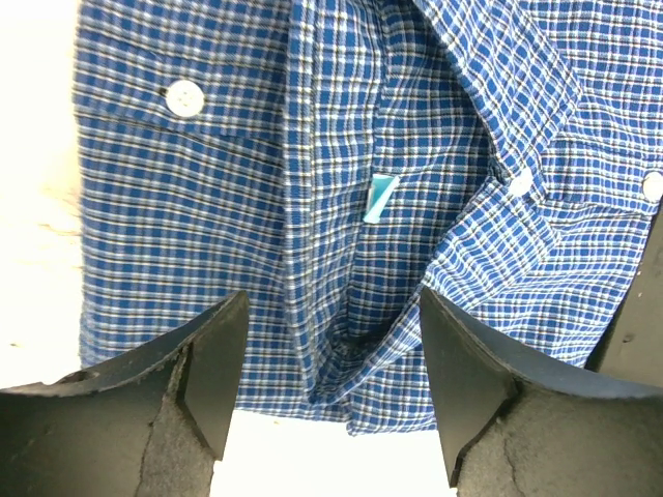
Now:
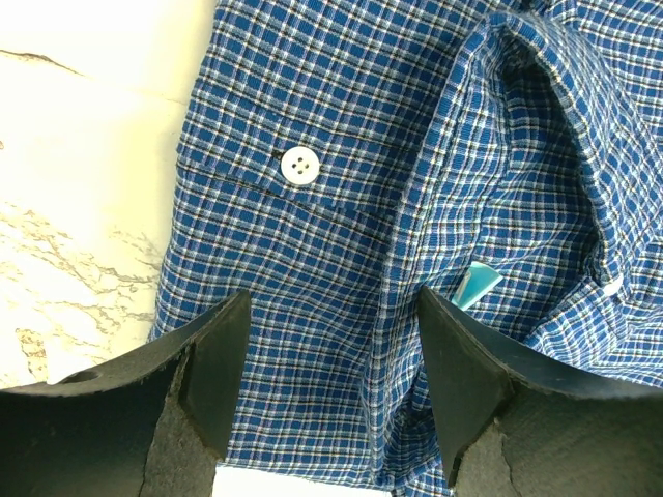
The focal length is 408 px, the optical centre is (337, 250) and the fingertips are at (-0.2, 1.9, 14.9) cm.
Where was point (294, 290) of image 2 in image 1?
[208, 225]
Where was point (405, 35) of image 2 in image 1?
out of view
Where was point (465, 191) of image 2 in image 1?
[346, 99]
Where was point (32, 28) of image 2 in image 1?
out of view
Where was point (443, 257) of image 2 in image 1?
[341, 169]
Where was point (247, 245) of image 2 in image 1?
[149, 182]
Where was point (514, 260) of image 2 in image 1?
[418, 170]
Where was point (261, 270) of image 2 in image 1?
[170, 206]
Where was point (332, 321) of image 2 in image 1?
[255, 255]
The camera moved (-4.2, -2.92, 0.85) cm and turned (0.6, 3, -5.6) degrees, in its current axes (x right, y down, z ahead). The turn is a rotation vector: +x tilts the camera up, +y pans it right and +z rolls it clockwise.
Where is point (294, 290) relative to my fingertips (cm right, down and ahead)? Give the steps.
Match in image 1: (208, 225)
Lens distortion: small
Corrected for the turn = (208, 225) rotated by (-0.6, -3, 5.6) degrees = (187, 215)
Disparity in x = 187 - 294 = -107 px
Pixels from centre = 187 - 337 = -150 px
Depth = (focal length × move right - pixels from centre × move ahead) / disparity = (408 × (-4.2) - (-150) × 0.85) / (-107) = (-1713.6 - (-127.5)) / (-107) = -1586.1 / (-107) = 14.8 cm
Right of the camera = (x - centre x) × depth / focal length = (294 - 337) × 14.8 / 408 = -1.6 cm
Down from the camera = (y - centre y) × depth / focal length = (290 - 250) × 14.8 / 408 = 1.5 cm
From the fingertips = (right, down, depth) - fingertips = (-1.6, 1.5, 14.8) - (-0.2, 1.9, 14.9) = (-1.4, -0.4, -0.1) cm
Would the fingertips close on that exact spot? yes
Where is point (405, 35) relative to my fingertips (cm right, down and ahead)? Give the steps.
Match in image 1: out of view, so can't triangulate
Estimated depth ≈ 13.4 cm
Right of the camera = (x - centre x) × depth / focal length = (405 - 337) × 13.4 / 408 = 2.2 cm
Down from the camera = (y - centre y) × depth / focal length = (35 - 250) × 13.4 / 408 = -7.1 cm
From the fingertips = (right, down, depth) - fingertips = (2.2, -7.1, 13.4) - (-0.2, 1.9, 14.9) = (2.4, -9.0, -1.5) cm
Would the fingertips close on that exact spot? no
